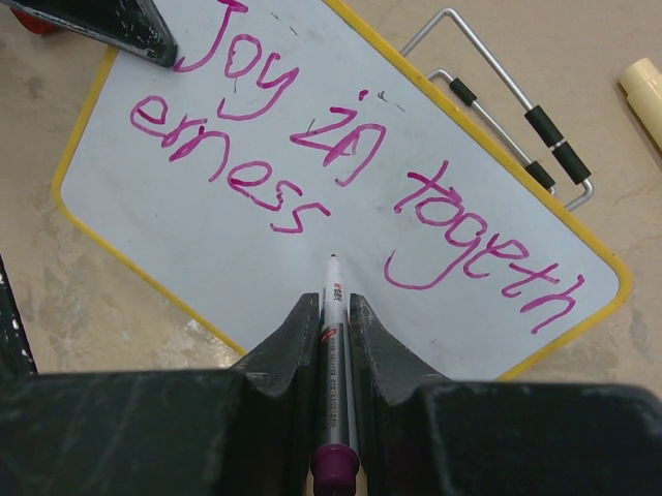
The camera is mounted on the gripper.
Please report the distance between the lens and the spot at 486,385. The spot at 486,385 is at a depth of 33 millimeters.
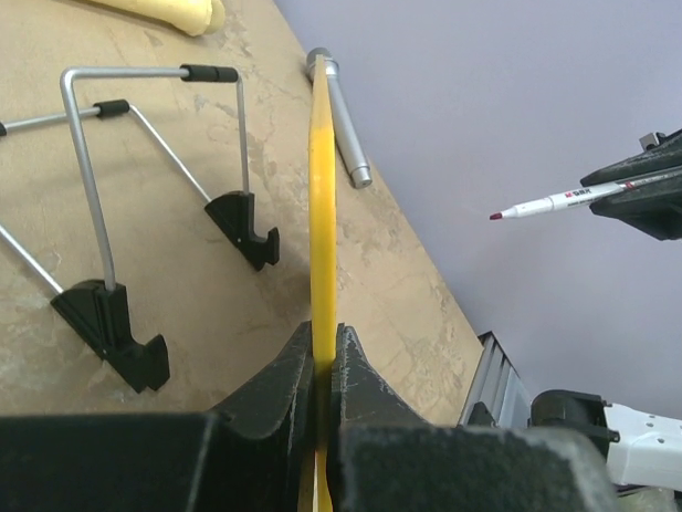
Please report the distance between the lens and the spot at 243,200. The spot at 243,200 is at a depth of 353 millimeters.
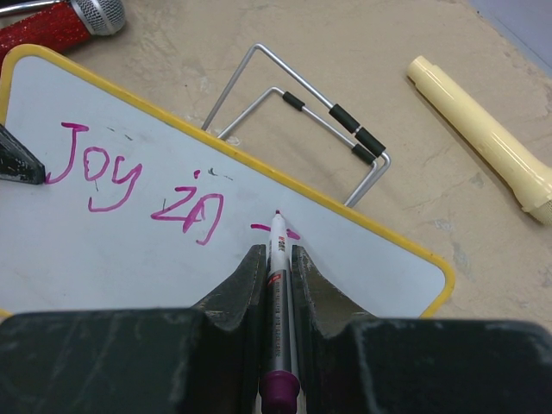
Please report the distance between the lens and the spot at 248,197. The spot at 248,197 is at a depth of 202 millimeters.
